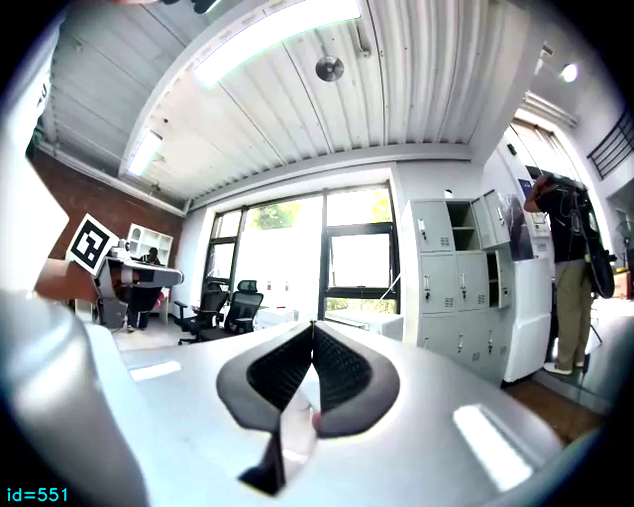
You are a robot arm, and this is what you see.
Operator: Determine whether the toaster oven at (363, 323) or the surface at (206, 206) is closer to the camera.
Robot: toaster oven at (363, 323)
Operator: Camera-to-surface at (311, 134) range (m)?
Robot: 1.56
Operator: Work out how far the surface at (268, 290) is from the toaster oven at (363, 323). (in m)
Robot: 1.10
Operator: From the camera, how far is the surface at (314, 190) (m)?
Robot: 2.22
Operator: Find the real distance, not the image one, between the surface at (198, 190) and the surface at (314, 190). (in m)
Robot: 2.48
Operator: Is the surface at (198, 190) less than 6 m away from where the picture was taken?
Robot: yep
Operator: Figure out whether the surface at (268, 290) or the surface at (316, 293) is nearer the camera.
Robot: surface at (268, 290)
